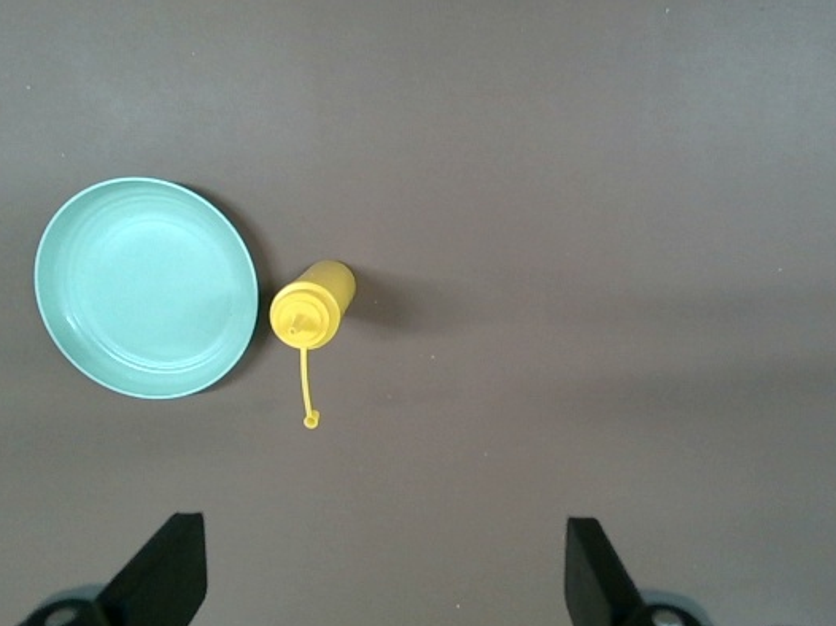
[INFO] Wrist image vertical direction from the gripper's centerline for the yellow squeeze bottle at [309, 307]: up
[INFO] the yellow squeeze bottle at [309, 307] sideways correction: left by 6.8 centimeters
[INFO] the yellow squeeze bottle at [309, 307] z-depth: 40.9 centimeters
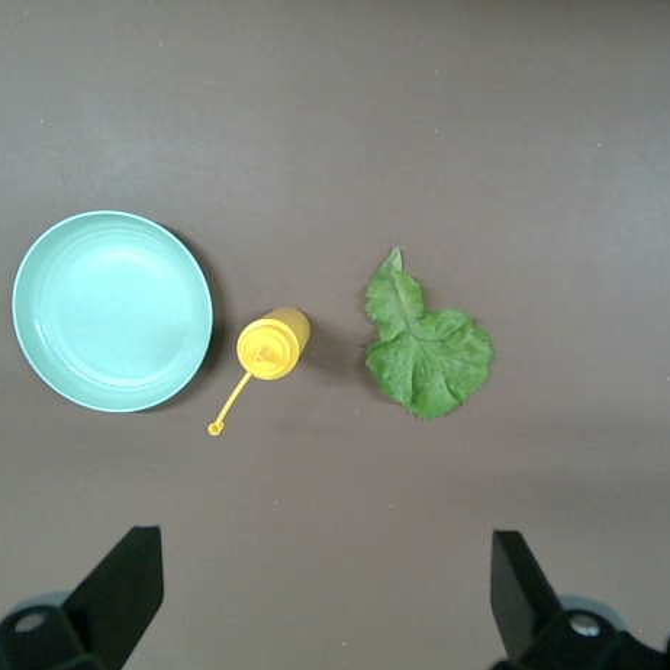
[INFO] Wrist image vertical direction from the gripper's centerline for the yellow squeeze bottle at [270, 344]: up
[INFO] the leaf at [428, 361] sideways correction: right by 7.4 centimeters
[INFO] the leaf at [428, 361] z-depth: 56.4 centimeters
